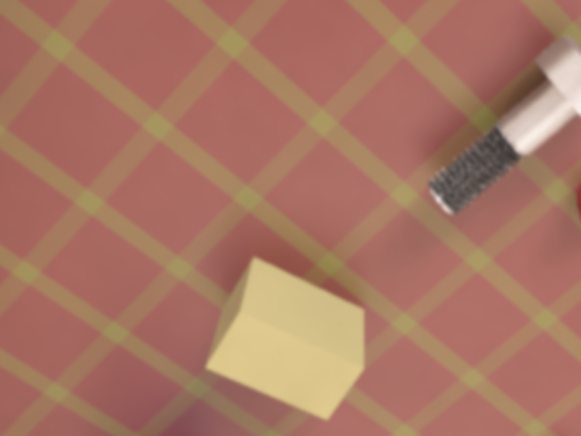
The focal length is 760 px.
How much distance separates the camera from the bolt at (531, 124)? Estimated at 23.5 cm.
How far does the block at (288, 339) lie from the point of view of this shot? Approximately 26.2 cm.
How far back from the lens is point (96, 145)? Around 27.6 cm.
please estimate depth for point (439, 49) Point (439, 49) sits about 25.0 cm away.
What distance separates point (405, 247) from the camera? The camera is 28.4 cm from point (405, 247).
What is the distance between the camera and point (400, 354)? Depth: 30.6 cm.
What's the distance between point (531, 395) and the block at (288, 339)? Looks like 11.7 cm.
